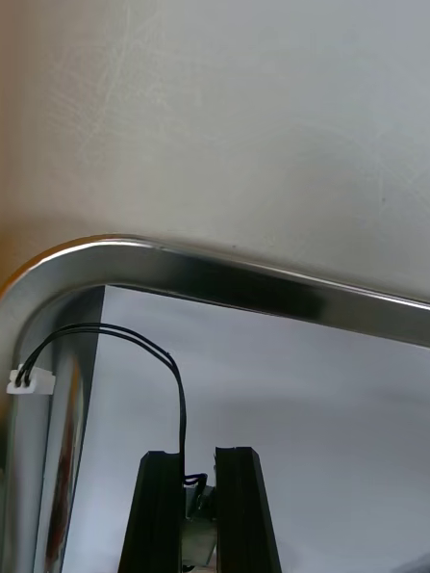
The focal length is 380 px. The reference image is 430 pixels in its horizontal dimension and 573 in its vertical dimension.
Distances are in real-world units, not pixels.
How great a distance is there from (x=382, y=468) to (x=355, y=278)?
0.084 meters

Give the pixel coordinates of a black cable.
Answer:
[181,399]

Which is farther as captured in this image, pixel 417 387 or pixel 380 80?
pixel 417 387

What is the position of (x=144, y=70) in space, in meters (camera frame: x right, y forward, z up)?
(-0.020, 0.104, 0.060)

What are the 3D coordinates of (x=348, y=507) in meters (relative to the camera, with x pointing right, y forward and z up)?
(0.057, 0.162, -0.094)

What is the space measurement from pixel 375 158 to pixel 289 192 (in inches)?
1.10

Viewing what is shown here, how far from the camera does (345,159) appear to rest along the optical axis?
0.378ft

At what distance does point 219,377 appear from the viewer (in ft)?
0.444

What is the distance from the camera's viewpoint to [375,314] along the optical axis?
0.098 meters

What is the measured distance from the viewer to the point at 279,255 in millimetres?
124

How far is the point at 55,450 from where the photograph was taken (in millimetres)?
128

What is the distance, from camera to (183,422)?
0.462 ft

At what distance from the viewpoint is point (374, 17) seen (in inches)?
4.07

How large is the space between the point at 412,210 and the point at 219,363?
81 millimetres

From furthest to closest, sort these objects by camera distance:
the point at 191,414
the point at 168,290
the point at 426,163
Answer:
the point at 191,414 → the point at 426,163 → the point at 168,290

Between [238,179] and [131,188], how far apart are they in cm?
3.3

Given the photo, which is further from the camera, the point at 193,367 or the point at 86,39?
the point at 193,367

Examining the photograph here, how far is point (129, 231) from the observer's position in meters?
0.118
